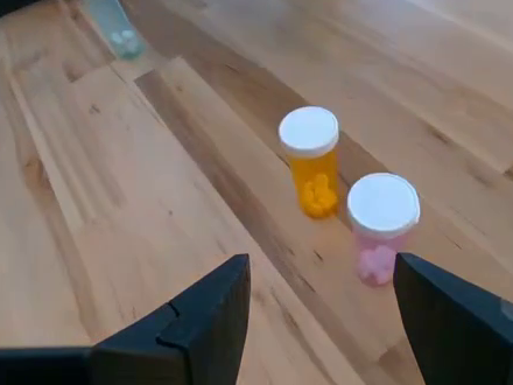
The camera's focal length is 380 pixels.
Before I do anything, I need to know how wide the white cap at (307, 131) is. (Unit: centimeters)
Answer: Around 2.6 cm.
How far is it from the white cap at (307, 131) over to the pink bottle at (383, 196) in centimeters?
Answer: Around 4.5 cm.
